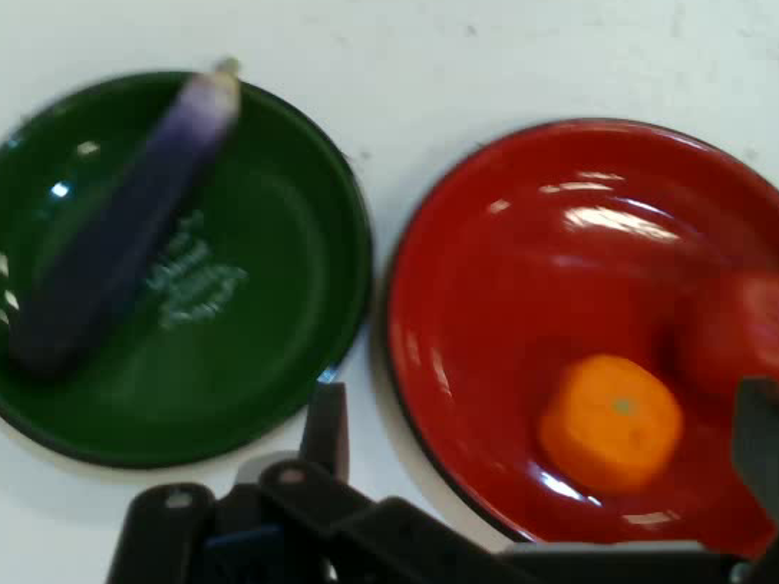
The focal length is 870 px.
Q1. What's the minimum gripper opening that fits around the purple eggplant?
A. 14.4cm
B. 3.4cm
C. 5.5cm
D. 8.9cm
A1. B

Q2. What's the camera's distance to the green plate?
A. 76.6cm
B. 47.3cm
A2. B

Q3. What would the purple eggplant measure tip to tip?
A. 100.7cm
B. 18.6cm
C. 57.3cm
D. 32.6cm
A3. B

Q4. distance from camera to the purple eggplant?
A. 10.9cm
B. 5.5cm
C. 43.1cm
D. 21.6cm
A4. C

